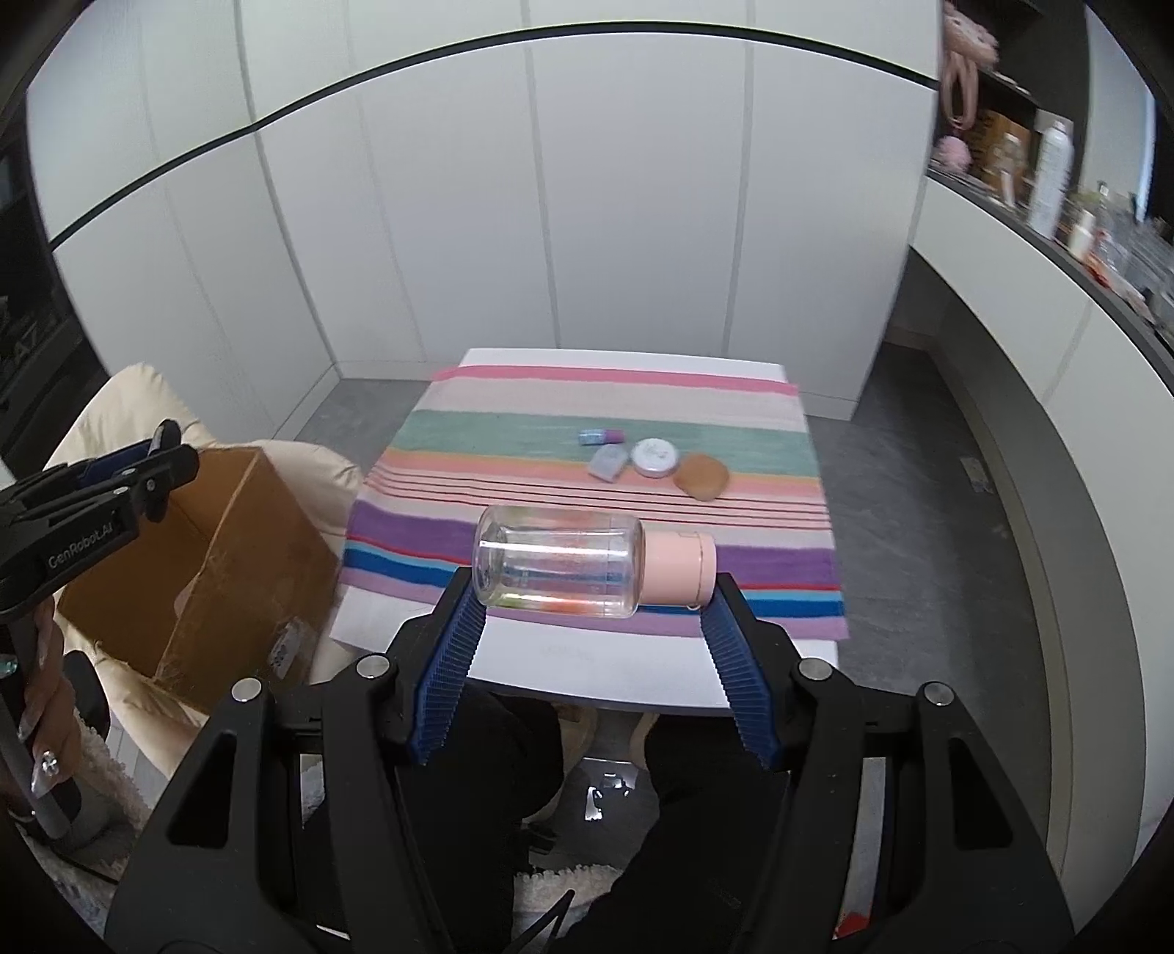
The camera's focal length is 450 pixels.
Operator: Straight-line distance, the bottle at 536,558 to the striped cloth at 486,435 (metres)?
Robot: About 0.517 m.
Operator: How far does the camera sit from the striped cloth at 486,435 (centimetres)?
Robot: About 61.2 cm.
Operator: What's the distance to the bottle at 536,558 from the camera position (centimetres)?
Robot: About 11.5 cm.
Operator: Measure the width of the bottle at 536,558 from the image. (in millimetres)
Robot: About 28 mm.
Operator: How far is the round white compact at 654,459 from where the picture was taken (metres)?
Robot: About 0.547 m.
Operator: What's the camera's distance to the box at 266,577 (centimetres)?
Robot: About 36.5 cm.
